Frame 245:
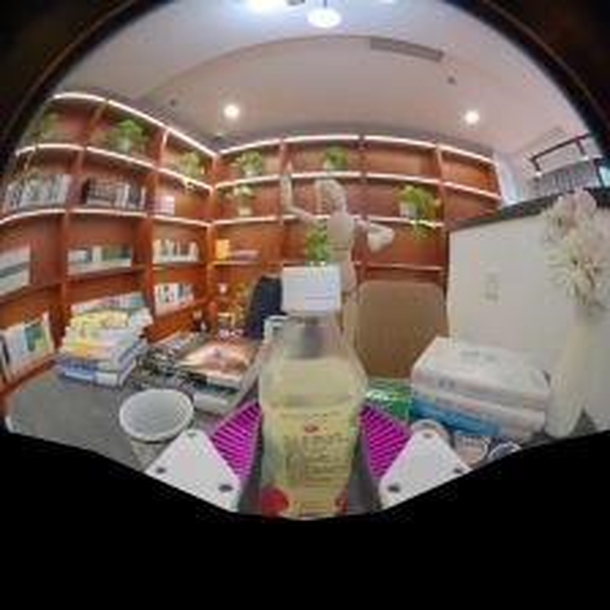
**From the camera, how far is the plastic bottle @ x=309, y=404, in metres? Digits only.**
0.11

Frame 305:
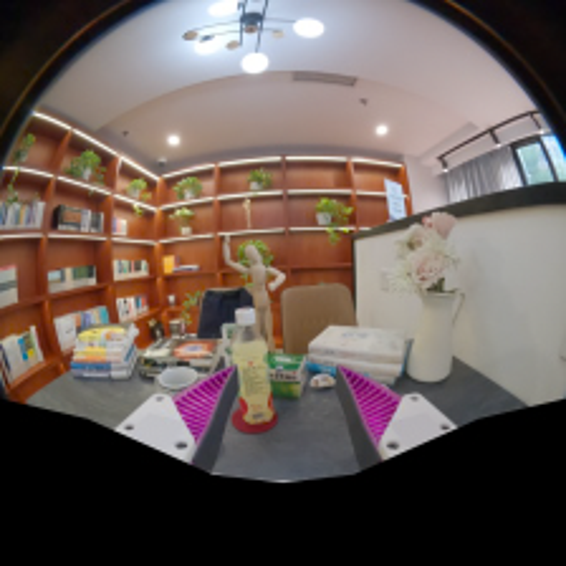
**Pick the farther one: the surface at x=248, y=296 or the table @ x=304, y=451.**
surface at x=248, y=296

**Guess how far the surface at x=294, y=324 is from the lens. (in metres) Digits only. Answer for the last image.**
1.13

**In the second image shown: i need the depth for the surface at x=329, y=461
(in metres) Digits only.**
0.23

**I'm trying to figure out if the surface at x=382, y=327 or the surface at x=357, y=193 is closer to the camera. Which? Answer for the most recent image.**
surface at x=382, y=327

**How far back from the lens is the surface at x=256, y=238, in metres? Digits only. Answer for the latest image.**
2.50

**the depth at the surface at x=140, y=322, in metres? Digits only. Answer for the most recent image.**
2.15

